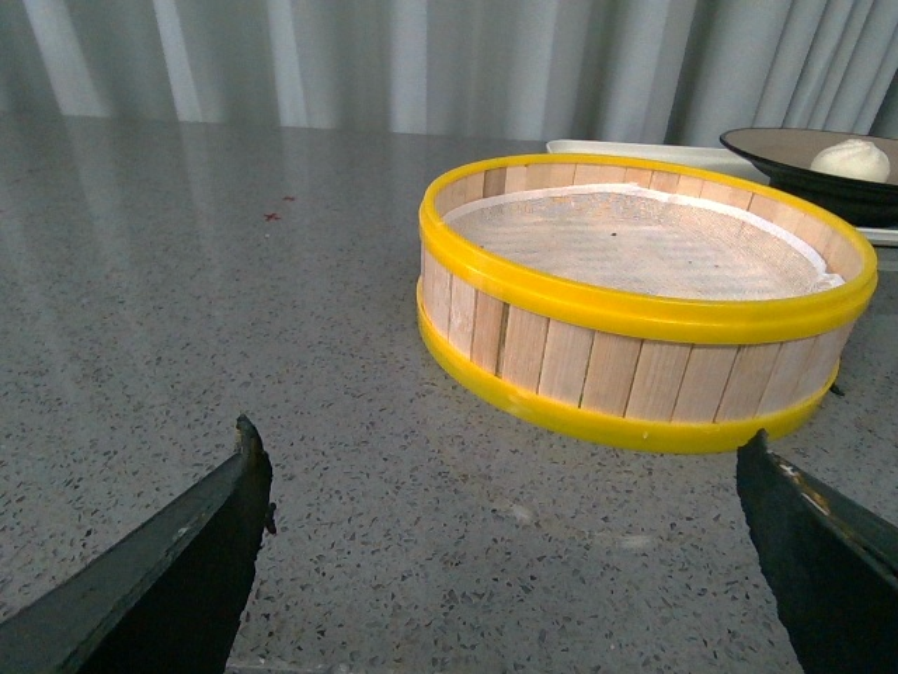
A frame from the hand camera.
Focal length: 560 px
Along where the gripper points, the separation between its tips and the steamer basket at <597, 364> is 10.2 centimetres.
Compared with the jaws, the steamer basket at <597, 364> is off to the right.
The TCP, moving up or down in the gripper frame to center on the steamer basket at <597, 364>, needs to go 4.2 centimetres down.
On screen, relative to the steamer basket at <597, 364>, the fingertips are lower.
